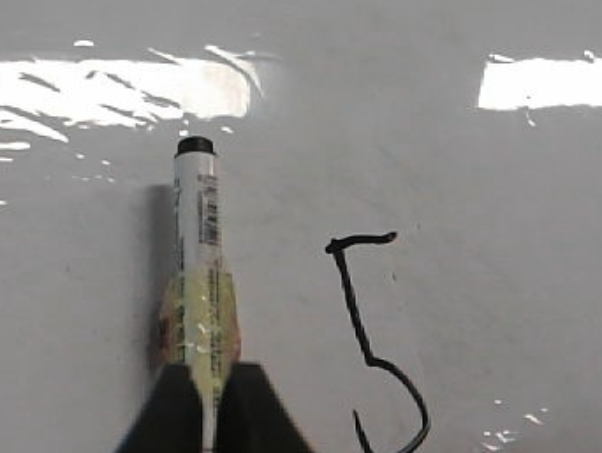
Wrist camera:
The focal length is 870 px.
**What distance is pixel (74, 9) from the camera at?**
309 mm

**Find the real distance, not the image one, between pixel (345, 228) and pixel (169, 335).**
93 mm

**How far does the camera sit from pixel (275, 127)?**
339 mm

**Guess how far pixel (169, 335) is from the lens.**
280 mm

**Does pixel (345, 228) lie farther from the camera than pixel (154, 268)?**
yes

